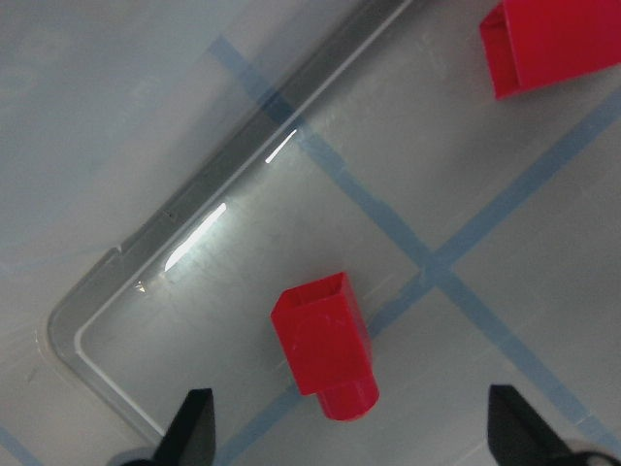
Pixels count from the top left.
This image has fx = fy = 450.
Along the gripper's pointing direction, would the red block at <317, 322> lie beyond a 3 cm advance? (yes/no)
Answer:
No
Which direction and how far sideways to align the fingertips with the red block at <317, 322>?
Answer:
1.1 cm to the left
